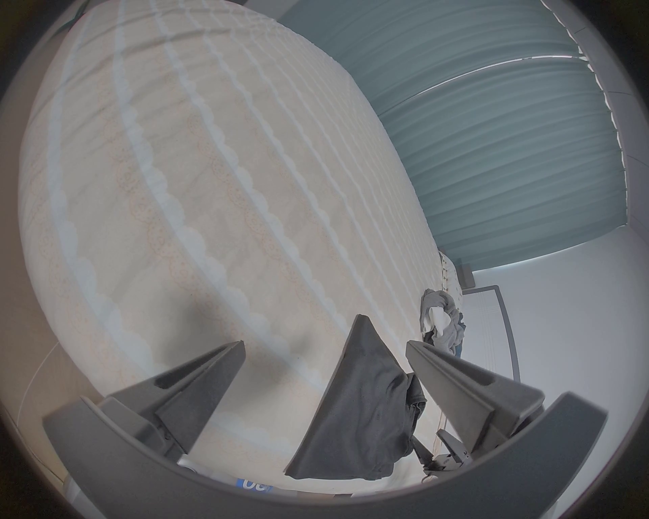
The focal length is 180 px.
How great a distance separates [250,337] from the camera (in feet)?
0.424

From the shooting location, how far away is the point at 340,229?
0.844 feet

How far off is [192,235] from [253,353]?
0.339 feet

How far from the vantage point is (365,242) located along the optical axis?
31.0 centimetres

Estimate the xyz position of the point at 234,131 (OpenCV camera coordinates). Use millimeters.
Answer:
(-98, -141, 154)

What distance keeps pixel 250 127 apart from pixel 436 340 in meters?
0.642

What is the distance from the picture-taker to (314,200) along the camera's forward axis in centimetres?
22.7

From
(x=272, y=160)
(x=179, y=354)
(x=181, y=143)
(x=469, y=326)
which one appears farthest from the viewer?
(x=469, y=326)

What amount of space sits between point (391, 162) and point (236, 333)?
0.880 metres

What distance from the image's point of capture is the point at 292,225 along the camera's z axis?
19.1cm

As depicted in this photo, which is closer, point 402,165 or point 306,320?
point 306,320

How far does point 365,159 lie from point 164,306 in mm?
511

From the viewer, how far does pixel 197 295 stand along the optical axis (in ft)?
0.353

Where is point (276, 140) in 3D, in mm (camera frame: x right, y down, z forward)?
(-62, -157, 199)

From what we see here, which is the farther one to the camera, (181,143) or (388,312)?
(388,312)

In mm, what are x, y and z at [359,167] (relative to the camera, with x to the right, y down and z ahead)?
(84, -218, 380)

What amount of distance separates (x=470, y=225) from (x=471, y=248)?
243mm

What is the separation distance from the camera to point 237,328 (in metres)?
0.123

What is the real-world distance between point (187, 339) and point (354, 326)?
0.190 m

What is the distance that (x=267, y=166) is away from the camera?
7.12 inches

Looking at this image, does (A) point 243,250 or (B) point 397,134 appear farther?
(B) point 397,134

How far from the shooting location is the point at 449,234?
1.437 m

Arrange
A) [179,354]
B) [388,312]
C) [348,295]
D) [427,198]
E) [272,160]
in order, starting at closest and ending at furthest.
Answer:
1. [179,354]
2. [272,160]
3. [348,295]
4. [388,312]
5. [427,198]
